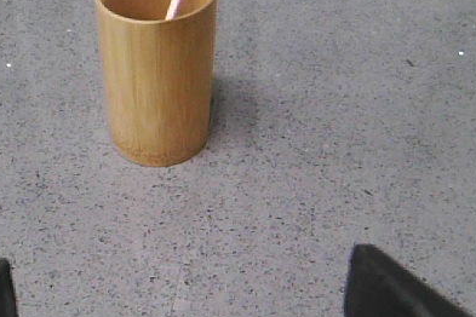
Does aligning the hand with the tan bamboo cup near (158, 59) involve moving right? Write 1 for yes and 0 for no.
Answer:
0
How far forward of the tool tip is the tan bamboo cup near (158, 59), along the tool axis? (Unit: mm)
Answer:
268 mm
